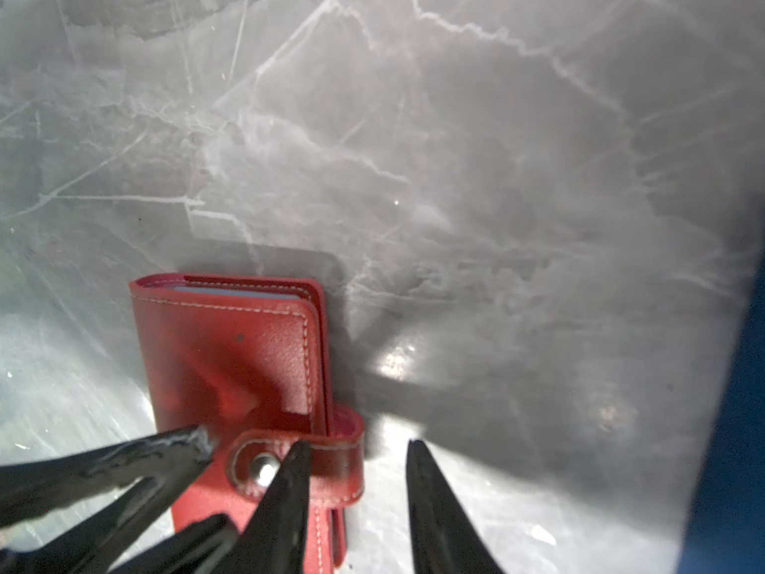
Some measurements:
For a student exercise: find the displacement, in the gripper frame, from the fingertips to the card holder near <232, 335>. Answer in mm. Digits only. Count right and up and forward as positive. [-36, 26, 19]
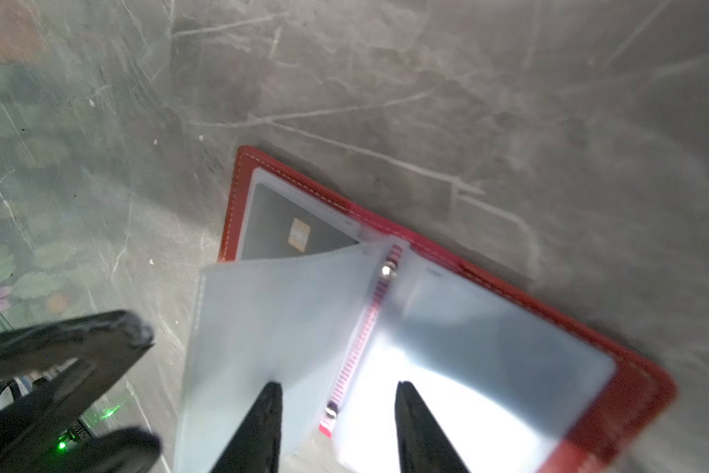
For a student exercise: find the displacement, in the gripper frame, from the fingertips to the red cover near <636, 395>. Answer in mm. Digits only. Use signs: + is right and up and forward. [85, 10, -6]
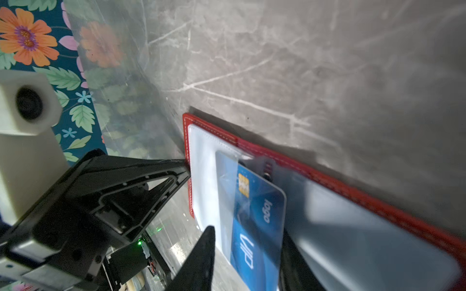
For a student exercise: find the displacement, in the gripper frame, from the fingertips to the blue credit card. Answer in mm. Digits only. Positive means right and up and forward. [10, 22, 2]
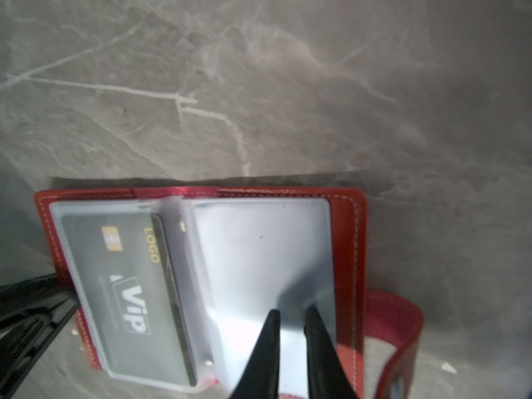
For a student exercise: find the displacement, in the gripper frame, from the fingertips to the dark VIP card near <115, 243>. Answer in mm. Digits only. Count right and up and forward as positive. [-75, 27, 15]
